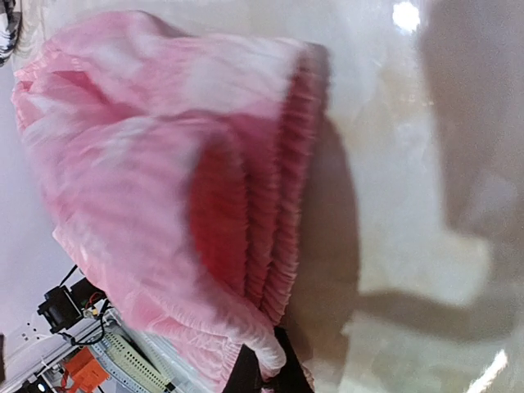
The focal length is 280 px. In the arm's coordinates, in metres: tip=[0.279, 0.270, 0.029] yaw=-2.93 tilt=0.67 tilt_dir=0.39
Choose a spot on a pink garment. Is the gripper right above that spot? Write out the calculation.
Pink garment: at (168, 142)
Going straight down, the gripper lands at: (298, 302)
Gap right in the picture ≈ -0.032 m
Gap up in the picture ≈ 0.068 m
Picture right, in the arm's axes = (cos(yaw), sin(yaw)) = (cos(-2.93), sin(-2.93)) = (-0.978, -0.210)
Picture up, in the arm's axes = (-sin(yaw), cos(yaw)) = (0.210, -0.978)
Move = gap right × picture right + gap up × picture up = -0.032 × (-0.978, -0.210) + 0.068 × (0.210, -0.978) = (0.046, -0.060) m
Target = tip + move = (0.279, 0.270) + (0.046, -0.060) = (0.325, 0.210) m
Length of the move = √(0.046² + (-0.060)²) = 0.076 m
Lined up (within 0.02 m)? 0.076 ≥ 0.02, so no
